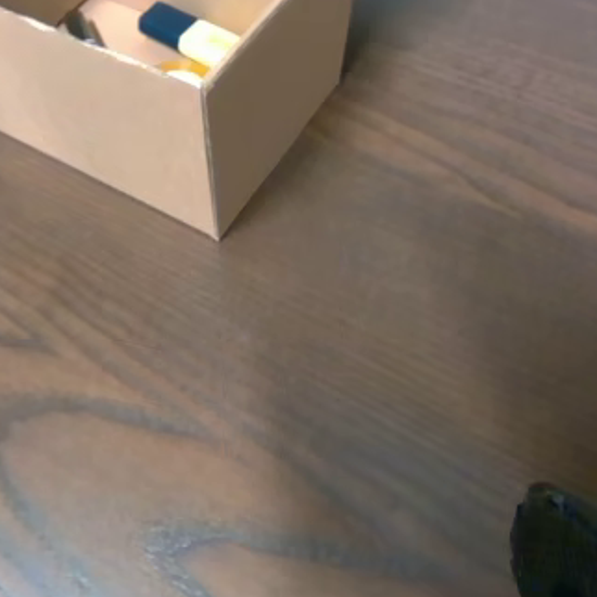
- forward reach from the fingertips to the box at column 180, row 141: 19.3 centimeters
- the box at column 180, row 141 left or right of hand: left
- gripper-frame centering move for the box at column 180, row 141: left 1.6 centimeters, up 3.1 centimeters
